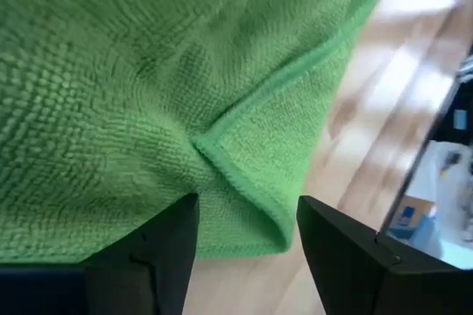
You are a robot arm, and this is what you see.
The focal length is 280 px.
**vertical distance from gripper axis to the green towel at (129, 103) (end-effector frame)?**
up: 4.2 cm

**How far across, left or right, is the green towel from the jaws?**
left: 3.9 cm

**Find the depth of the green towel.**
approx. 8.5 cm

